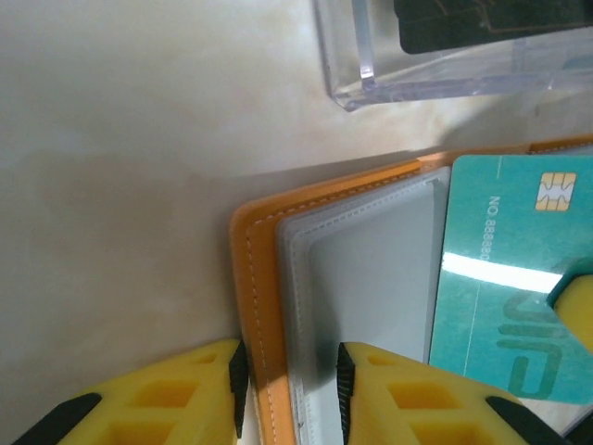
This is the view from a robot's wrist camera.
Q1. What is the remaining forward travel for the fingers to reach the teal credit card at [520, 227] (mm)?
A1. 25 millimetres.

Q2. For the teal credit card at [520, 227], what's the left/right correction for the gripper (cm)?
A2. 6.6 centimetres right.

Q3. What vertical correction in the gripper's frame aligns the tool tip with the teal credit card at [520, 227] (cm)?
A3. 2.5 centimetres up.

